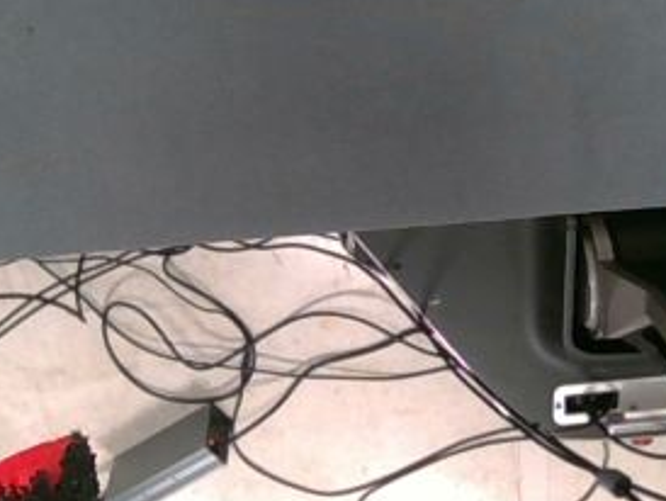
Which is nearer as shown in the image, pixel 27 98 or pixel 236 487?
pixel 27 98

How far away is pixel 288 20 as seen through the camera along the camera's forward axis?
0.740ft

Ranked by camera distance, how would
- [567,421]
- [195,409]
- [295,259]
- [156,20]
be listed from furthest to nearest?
[195,409] > [295,259] > [567,421] > [156,20]

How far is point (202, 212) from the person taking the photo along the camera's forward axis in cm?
25.4

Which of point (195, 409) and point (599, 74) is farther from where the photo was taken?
point (195, 409)

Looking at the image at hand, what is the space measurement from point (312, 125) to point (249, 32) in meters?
0.03

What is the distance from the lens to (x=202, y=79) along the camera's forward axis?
0.23m

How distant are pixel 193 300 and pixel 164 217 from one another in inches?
42.41

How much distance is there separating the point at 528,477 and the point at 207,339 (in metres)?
0.57

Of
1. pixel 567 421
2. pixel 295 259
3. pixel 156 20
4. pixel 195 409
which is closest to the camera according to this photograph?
pixel 156 20

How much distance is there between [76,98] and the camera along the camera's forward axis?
0.24m

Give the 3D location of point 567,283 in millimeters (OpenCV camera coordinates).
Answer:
(236, 33, 943)

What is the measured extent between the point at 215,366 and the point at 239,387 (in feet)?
0.17

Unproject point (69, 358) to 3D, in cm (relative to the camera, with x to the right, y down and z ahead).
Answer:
(-37.8, 15.6, 137.1)

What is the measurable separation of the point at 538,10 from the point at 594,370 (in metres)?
0.83

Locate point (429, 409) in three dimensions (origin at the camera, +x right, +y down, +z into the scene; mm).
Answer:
(146, 241, 1426)

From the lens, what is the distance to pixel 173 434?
1.45 metres

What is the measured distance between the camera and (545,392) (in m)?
1.02

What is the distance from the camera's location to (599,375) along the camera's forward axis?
1009 millimetres

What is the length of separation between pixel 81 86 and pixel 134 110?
0.046ft

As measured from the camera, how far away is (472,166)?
0.25 metres

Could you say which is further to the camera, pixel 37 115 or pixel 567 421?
pixel 567 421

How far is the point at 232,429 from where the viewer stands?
144.7 centimetres
